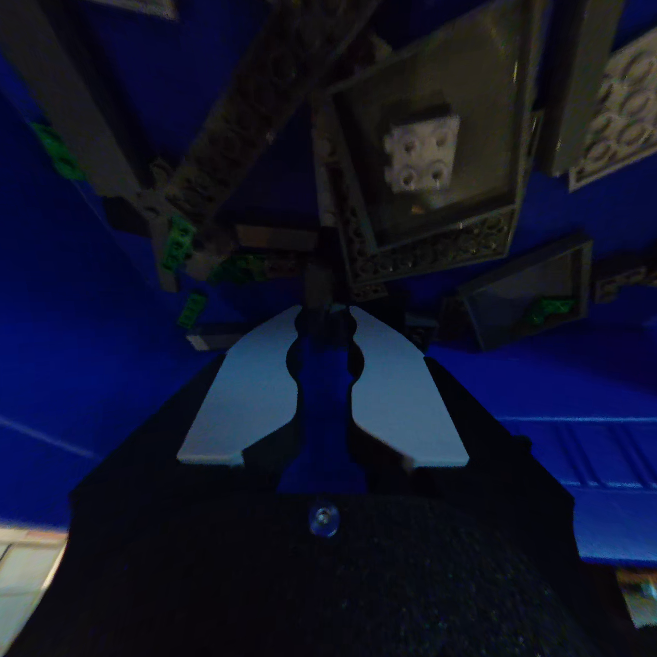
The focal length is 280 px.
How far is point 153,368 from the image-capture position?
0.14m

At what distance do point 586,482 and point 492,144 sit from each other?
0.14 meters

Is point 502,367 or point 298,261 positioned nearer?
point 298,261

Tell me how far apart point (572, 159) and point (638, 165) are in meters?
0.03

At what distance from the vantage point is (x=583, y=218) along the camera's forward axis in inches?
4.15

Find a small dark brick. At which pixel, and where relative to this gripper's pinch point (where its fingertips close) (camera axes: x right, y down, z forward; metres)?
[316, 284], offset (-0.004, -0.009, -0.028)

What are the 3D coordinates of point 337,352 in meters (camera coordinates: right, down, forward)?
(0.005, 0.015, 0.168)

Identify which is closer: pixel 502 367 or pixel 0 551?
pixel 502 367

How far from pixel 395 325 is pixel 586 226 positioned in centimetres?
8.4

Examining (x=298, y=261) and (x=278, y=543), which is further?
(x=298, y=261)

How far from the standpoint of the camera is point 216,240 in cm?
11.3

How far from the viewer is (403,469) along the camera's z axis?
0.06 m

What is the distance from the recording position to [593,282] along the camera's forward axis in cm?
12.0

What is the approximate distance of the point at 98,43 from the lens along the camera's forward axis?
0.08 meters

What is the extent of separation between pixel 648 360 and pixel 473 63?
0.17m

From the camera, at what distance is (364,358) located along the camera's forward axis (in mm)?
93

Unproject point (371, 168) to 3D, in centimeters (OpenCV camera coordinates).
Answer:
(1.3, -4.9, 8.3)

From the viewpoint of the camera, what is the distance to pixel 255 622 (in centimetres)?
3.8

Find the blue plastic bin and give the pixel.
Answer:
(533, 444)
